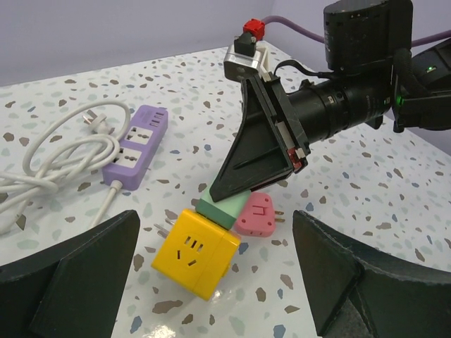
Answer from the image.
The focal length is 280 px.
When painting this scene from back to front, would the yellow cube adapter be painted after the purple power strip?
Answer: yes
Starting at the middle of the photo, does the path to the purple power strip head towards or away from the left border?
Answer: towards
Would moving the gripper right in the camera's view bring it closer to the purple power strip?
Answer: no
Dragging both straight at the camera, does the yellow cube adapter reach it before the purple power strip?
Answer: yes
